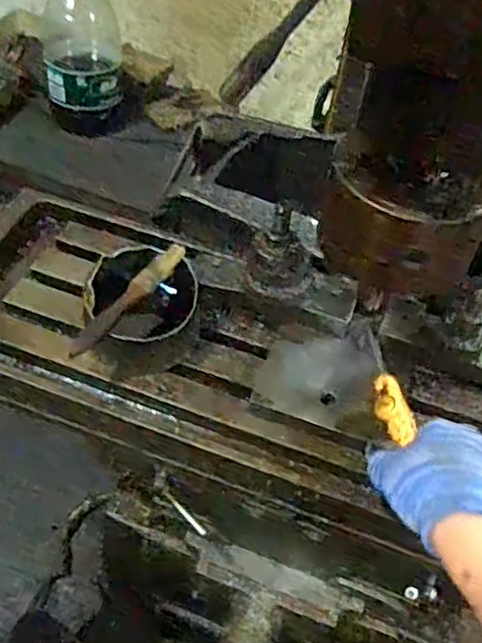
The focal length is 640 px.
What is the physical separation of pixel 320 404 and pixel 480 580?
0.214 m

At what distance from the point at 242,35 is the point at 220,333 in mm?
1297

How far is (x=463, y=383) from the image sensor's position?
60.2 cm

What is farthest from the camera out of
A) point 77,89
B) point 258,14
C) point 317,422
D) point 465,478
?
point 258,14

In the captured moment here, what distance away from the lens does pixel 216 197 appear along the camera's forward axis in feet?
2.353

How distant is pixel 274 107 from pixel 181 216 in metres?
1.193

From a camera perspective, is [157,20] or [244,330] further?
[157,20]

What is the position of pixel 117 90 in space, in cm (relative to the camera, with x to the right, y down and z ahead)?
(-28.9, -53.6, 151.7)

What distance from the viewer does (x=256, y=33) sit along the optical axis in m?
1.674

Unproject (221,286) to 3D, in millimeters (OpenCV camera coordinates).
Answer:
(-19, -34, 619)

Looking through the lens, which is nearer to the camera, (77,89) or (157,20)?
(77,89)

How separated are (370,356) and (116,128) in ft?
3.820

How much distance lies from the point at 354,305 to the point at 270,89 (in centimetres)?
135.5

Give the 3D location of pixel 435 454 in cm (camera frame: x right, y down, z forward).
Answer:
(13.8, 9.5, 45.4)

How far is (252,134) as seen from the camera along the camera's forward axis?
0.827m

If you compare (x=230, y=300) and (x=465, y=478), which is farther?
(x=230, y=300)

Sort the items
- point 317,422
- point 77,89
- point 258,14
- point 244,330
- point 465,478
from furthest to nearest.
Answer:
point 258,14 > point 77,89 > point 244,330 > point 317,422 > point 465,478

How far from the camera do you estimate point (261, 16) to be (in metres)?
1.642

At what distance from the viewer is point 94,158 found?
157.4cm

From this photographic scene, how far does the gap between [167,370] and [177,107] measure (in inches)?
45.22

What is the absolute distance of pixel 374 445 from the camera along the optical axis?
493 millimetres

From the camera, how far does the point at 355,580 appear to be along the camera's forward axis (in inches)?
24.77

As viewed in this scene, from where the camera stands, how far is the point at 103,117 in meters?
1.542
